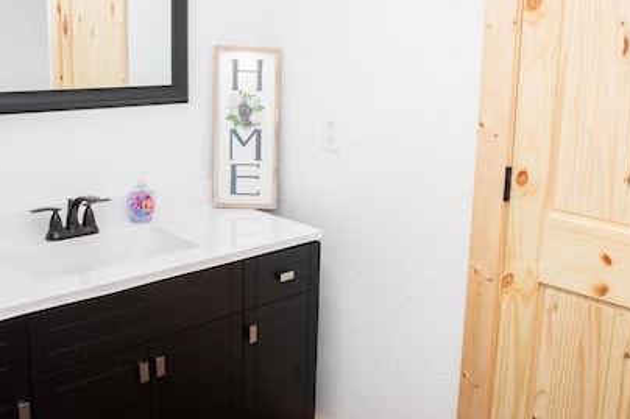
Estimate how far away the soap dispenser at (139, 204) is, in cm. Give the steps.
Edges: (141, 179), (141, 223)
Actual size ≈ 14.4 cm
Size in the image = 223 - 179 = 44 px
Focal length ≈ 670 px
Depth = focal length · actual size / size in the image = 670 · 14.4 / 44 = 219.3 cm
